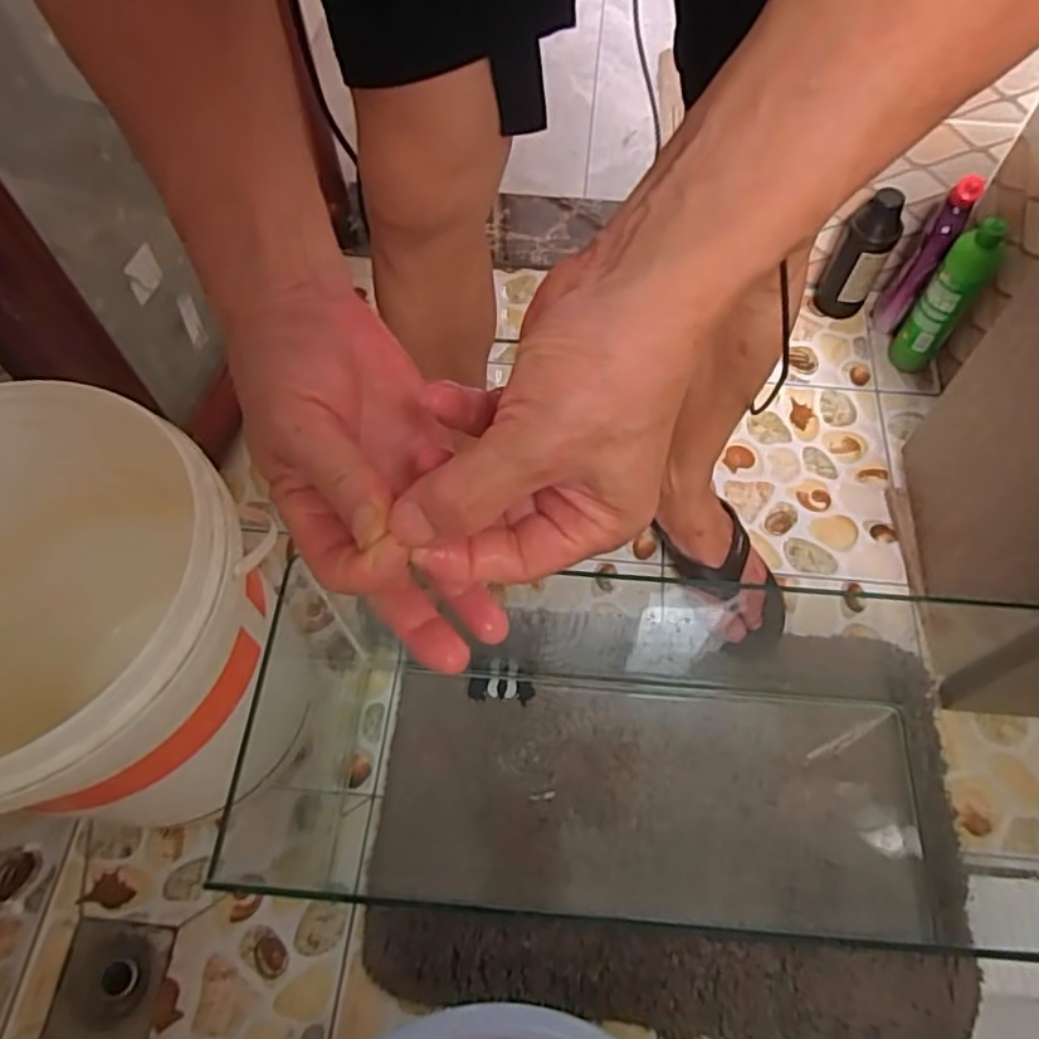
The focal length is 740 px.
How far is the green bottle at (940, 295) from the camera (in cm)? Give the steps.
Edges: (1002, 220), (896, 370)
Real size: about 24.2 cm
Apparent size = sqrt((1002 - 896)^2 + (370 - 220)^2) = 184 px
Distance = focal length * real size / apparent size = 740 * 24.2 / 184 = 97.3 cm
